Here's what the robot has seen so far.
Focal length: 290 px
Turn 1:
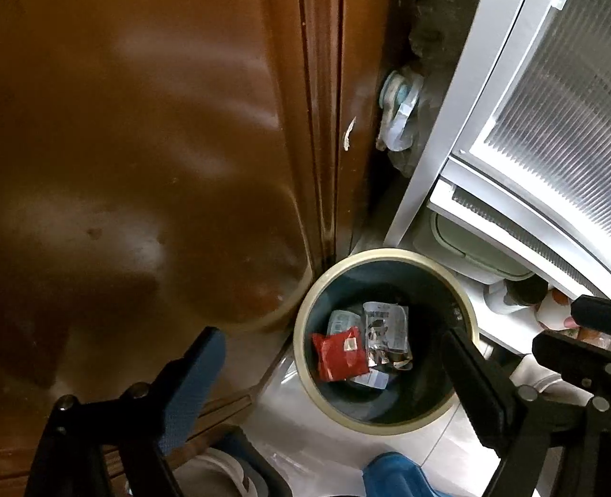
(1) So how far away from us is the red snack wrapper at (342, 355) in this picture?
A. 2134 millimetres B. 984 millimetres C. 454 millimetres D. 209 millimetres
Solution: C
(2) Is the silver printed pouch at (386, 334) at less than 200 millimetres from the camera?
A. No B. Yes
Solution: A
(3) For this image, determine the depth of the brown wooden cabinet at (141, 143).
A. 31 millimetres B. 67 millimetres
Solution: B
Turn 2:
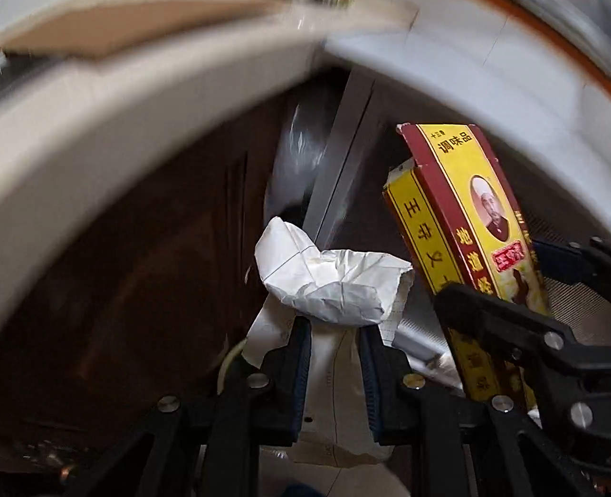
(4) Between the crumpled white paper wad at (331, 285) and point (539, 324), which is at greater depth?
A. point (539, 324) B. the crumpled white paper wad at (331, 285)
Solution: B
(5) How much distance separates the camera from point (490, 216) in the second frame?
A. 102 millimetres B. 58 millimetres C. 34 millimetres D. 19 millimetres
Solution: A
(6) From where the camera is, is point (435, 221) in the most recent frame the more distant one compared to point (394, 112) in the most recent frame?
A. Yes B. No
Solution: B
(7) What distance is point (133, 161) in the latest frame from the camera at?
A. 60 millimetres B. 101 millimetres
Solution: B
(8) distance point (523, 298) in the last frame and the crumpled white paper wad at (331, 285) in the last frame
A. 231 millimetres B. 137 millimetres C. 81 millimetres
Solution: C
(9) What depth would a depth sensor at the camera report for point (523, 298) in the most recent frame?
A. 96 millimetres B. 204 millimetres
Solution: A
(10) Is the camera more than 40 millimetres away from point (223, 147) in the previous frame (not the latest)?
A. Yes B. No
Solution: A
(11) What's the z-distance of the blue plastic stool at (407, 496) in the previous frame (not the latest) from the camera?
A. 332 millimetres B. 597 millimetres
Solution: A
